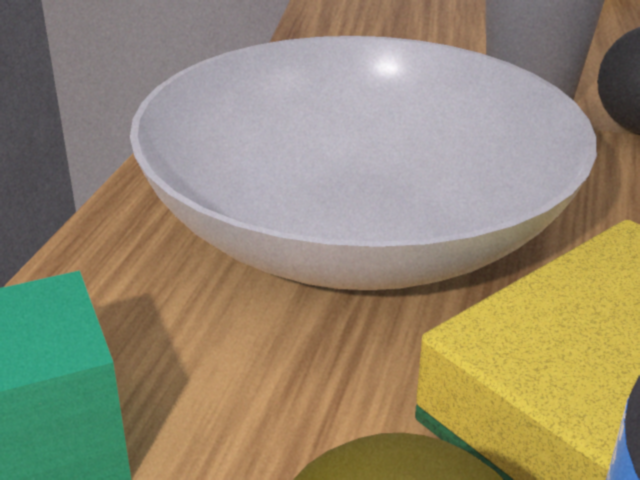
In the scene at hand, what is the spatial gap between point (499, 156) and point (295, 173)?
0.314ft

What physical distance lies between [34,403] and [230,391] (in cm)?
8.0

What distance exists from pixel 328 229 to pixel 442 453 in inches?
7.82

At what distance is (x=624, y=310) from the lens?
0.295 metres

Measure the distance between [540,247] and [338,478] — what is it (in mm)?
219

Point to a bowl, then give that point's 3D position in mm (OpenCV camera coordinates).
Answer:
(362, 158), at (21, -40, 446)

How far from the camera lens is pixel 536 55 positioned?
469 millimetres

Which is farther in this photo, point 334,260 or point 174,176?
point 174,176

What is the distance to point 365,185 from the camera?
426 mm

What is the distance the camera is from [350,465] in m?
0.201

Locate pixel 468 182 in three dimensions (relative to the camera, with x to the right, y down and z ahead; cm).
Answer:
(6.9, -2.7, 42.1)

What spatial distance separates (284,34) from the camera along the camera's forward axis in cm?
60.1

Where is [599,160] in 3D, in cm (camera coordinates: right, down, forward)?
(14.1, -4.0, 45.8)

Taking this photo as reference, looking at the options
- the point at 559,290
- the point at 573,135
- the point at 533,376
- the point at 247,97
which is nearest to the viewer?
the point at 533,376

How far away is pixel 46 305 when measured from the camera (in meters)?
0.276

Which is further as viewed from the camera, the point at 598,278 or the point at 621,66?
the point at 621,66

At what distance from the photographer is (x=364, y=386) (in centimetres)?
31.8

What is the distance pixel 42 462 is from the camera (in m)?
0.263
